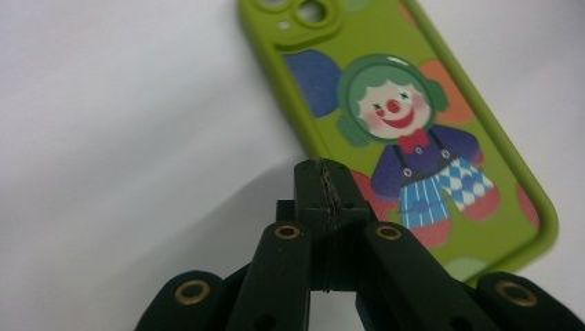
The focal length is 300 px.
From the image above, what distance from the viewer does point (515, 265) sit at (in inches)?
3.86

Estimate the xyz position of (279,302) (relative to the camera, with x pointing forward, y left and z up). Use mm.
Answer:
(52, 2, -24)

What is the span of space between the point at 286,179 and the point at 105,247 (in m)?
0.067

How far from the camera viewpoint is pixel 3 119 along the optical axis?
0.111 meters

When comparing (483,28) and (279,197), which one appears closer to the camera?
(279,197)

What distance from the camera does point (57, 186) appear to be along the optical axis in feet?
0.349

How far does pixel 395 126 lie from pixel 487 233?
47 millimetres

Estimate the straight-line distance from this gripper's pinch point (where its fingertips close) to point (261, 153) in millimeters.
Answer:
24

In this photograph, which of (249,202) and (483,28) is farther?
(483,28)

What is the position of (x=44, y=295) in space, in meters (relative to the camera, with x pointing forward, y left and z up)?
(0.097, 0.081, -0.042)

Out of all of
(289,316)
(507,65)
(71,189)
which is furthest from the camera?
(507,65)

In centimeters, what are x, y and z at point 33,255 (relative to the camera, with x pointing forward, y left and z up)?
(10.0, 8.7, -3.0)

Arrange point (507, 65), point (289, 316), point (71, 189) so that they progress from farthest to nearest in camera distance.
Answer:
1. point (507, 65)
2. point (71, 189)
3. point (289, 316)

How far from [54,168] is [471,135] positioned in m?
0.156

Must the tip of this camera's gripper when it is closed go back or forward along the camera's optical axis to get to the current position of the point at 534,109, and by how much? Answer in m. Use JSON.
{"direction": "forward", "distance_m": 0.028}

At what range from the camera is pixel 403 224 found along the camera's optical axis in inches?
3.81

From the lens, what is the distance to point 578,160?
0.441 ft

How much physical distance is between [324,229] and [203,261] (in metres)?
0.052

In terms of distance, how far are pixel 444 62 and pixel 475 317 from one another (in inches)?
4.49

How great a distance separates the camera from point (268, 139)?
0.120 meters

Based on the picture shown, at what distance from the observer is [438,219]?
9.8 centimetres

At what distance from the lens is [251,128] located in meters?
0.121

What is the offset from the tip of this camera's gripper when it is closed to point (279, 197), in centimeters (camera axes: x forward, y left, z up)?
(0.2, 1.5, -1.0)

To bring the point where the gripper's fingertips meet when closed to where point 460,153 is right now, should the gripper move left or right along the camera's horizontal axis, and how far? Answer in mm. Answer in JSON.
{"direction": "right", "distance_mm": 52}

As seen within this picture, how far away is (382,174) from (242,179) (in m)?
0.052

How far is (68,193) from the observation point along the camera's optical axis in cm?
10.6

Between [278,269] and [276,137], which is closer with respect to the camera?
[278,269]
